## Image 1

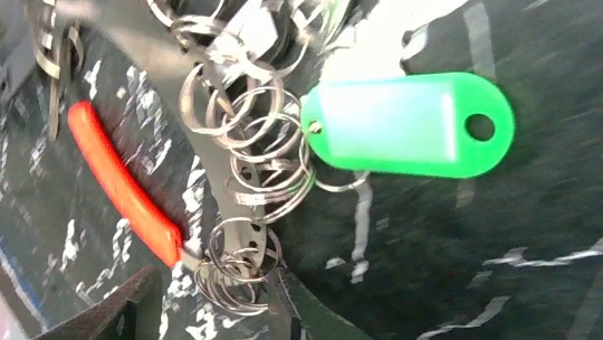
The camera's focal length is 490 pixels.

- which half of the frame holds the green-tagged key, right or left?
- Right
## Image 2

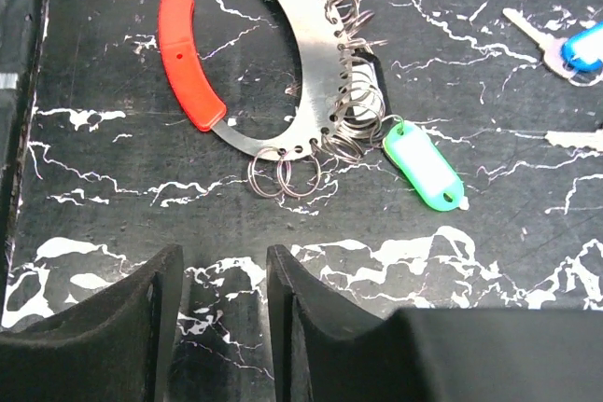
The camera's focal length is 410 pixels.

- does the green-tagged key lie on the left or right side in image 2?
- Right
